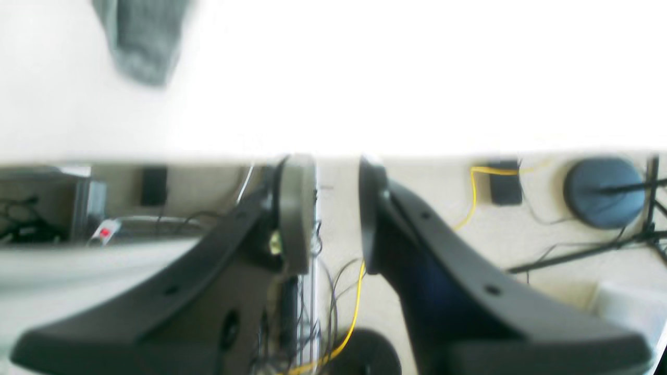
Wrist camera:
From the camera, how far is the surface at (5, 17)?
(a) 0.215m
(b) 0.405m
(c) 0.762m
(a)

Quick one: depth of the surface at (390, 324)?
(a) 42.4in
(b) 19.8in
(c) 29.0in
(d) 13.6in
(c)

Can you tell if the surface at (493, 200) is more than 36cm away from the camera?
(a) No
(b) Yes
(b)

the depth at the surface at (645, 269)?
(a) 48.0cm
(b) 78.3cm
(b)

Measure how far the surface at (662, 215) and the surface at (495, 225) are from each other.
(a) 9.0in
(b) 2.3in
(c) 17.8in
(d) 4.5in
(c)

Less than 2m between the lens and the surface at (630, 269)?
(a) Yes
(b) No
(a)

